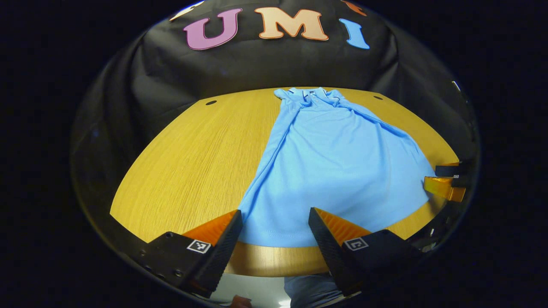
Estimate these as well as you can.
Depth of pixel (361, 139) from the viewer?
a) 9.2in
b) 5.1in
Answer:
a)
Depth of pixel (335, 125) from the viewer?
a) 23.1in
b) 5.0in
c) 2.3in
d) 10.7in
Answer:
d)
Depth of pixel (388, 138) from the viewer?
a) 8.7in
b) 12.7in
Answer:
a)
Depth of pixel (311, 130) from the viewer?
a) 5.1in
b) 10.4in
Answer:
b)
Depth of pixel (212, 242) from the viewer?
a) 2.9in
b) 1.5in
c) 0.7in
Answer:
a)
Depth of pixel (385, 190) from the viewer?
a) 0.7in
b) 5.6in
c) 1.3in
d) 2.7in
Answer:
b)
